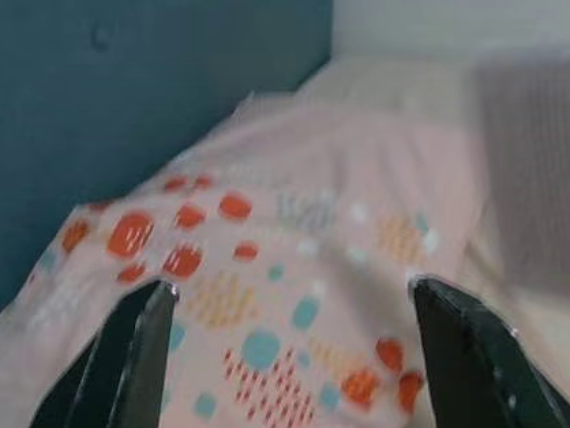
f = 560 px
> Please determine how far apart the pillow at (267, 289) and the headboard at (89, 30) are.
Roughly 32.2 cm.
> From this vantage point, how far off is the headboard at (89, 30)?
Roughly 54.7 cm.
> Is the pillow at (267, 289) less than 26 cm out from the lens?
Nope.
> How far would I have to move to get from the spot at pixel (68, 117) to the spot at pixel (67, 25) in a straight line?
Roughly 9.0 cm.
